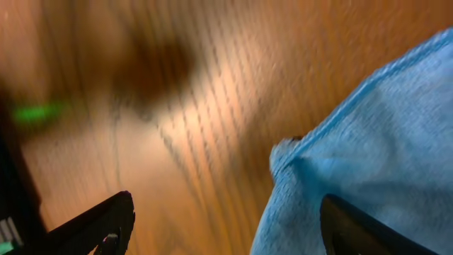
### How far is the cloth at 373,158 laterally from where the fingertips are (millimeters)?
69 mm right

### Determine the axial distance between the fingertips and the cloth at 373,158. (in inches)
roughly 0.7 in

